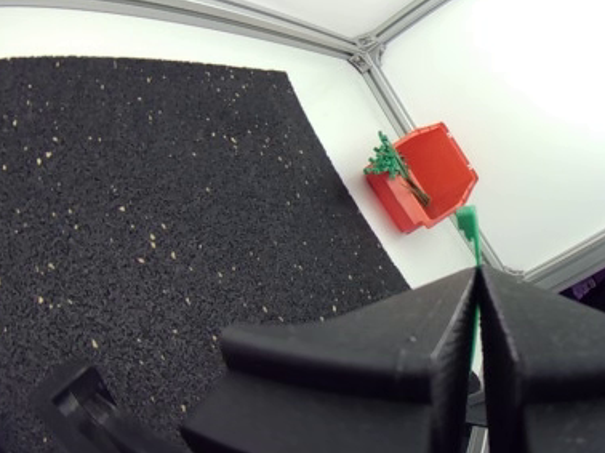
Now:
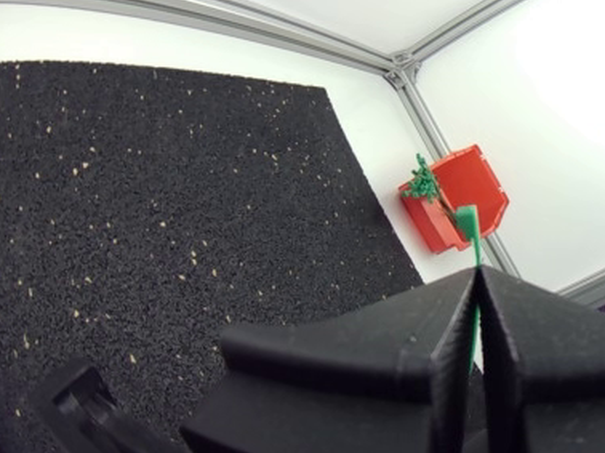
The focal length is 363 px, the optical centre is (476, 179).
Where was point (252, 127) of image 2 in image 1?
[211, 111]
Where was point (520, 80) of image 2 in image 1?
[486, 57]
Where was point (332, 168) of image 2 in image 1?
[293, 150]
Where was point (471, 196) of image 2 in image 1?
[439, 174]
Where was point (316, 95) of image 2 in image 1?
[276, 79]
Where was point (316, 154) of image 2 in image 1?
[276, 136]
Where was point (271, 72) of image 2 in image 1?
[231, 58]
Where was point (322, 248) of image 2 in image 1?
[284, 229]
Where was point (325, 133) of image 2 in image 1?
[286, 116]
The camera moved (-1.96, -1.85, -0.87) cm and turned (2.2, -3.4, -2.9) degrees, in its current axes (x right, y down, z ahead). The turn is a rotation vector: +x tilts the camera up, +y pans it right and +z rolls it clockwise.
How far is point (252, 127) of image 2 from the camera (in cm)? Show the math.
Match in image 1: (211, 111)
Lens distortion: too large to triangulate
Depth by eye ≈ 34.4 cm
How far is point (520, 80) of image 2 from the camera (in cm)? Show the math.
Match in image 1: (486, 57)
Lens distortion: small
Without the rotation = (486, 57) rotated by (-2.2, 3.4, 2.9) degrees = (513, 73)
Disparity in x = 513 - 520 = -7 px, too small to triangulate
Depth by eye ≈ 84.2 cm
